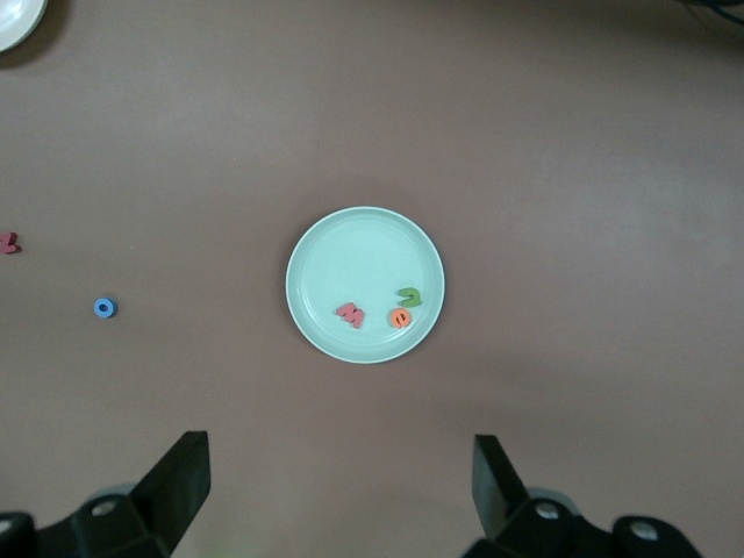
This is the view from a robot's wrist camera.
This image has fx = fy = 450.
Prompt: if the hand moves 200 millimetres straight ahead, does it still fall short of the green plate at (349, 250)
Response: yes

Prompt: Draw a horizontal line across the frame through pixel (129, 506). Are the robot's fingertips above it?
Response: yes

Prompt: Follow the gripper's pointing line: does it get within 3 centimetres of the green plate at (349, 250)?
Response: no

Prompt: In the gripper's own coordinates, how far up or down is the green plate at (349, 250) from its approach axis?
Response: up: 50 millimetres

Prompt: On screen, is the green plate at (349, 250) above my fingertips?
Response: yes

